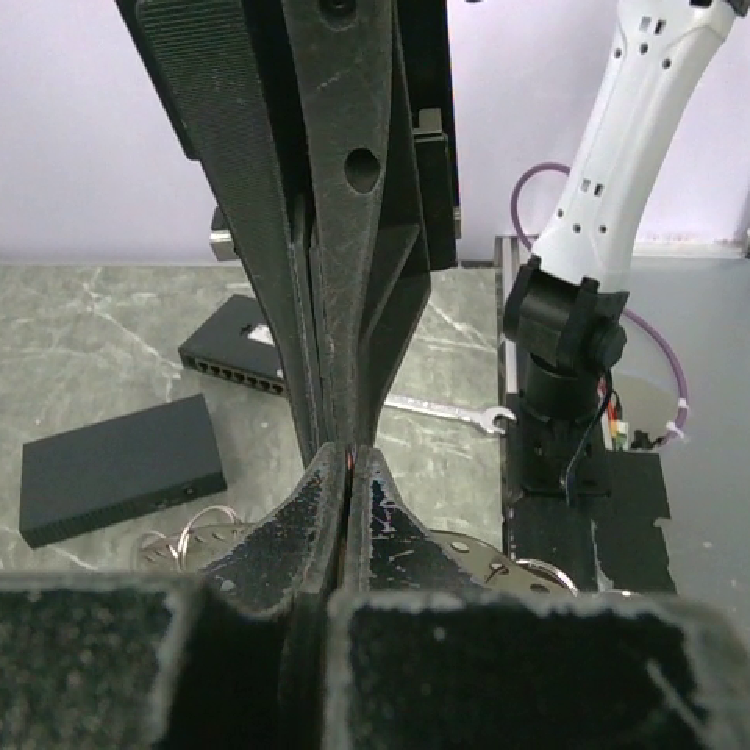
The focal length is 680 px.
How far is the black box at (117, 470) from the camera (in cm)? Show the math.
Real span ≈ 15.9 cm
Edge pixels: (21, 498), (217, 442)
Span in pixels = √((217 - 21)² + (498 - 442)²) = 204 px
Distance = focal length × real span / span in pixels = 680 × 15.9 / 204 = 53.0 cm
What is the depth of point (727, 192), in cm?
75.4
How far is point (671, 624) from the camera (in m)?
0.033
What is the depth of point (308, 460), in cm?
16.7
